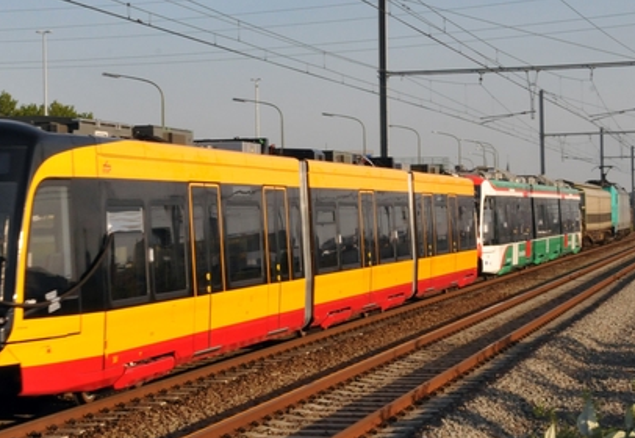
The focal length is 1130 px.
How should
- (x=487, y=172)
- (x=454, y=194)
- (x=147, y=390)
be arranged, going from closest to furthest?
(x=147, y=390) < (x=454, y=194) < (x=487, y=172)

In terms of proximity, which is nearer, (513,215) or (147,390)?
(147,390)

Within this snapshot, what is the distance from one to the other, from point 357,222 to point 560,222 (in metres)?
27.5

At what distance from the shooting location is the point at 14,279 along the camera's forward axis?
34.1ft

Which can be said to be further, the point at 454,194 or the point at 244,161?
the point at 454,194

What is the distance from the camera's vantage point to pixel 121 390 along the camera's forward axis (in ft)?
42.9

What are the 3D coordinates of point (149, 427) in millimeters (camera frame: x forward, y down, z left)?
(10948, 2020, 1628)

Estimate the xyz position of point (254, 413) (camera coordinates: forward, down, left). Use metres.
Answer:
(11.24, 1.93, 0.63)

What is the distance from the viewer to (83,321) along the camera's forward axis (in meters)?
11.0

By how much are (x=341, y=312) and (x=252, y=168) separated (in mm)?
4432

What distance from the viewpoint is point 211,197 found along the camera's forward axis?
549 inches

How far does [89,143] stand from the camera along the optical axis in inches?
452

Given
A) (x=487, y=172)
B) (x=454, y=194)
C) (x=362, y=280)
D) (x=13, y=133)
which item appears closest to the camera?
(x=13, y=133)

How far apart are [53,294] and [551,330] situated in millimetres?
11273

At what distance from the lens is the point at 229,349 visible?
14.5m

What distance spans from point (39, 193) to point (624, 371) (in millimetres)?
8262

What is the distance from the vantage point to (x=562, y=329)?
65.3 feet

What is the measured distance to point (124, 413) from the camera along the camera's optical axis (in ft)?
38.0

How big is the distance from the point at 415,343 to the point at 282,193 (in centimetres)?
319

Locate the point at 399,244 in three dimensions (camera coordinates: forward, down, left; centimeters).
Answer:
(2225, 51, -161)

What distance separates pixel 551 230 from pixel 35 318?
113 feet

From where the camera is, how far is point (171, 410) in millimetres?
11912

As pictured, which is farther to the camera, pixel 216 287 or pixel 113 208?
pixel 216 287
